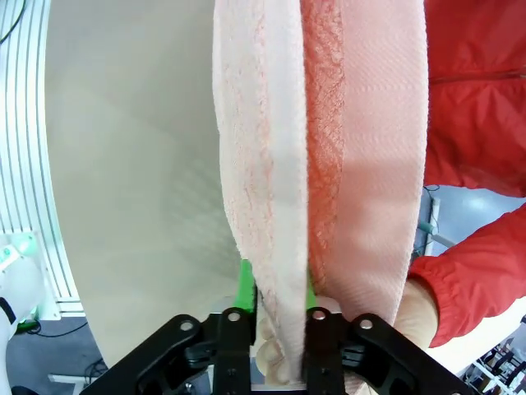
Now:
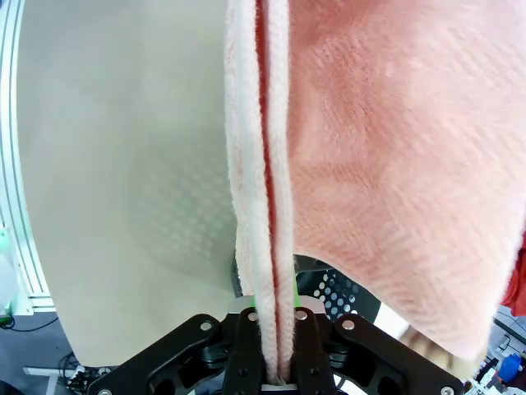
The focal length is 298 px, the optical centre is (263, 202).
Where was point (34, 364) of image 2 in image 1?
[59, 371]
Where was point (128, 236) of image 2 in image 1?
[162, 237]
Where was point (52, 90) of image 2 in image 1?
[81, 89]
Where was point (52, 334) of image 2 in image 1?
[79, 340]
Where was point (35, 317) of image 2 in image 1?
[62, 322]
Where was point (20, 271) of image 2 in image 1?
[48, 275]
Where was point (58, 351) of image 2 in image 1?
[85, 359]
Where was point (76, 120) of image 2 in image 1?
[107, 120]
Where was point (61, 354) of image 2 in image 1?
[88, 362]
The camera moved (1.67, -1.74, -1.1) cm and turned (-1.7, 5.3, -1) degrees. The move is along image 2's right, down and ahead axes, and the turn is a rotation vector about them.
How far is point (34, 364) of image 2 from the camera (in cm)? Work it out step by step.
Same point in image 1: (59, 371)
Lens distortion: too large to triangulate
Estimated depth ≈ 136.4 cm
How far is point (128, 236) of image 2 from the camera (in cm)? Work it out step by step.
Same point in image 1: (162, 237)
Lens distortion: too large to triangulate
Estimated depth ≈ 49.0 cm
